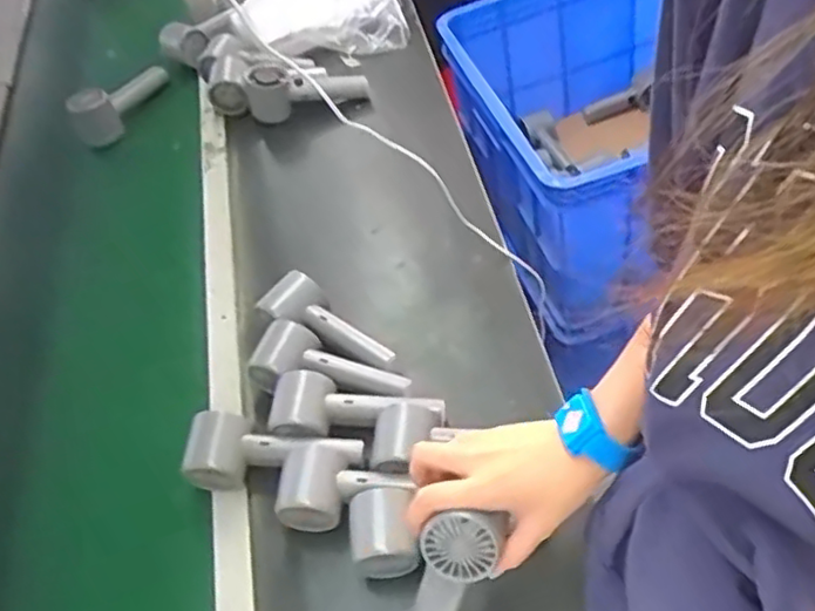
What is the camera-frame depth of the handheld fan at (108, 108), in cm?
102.8
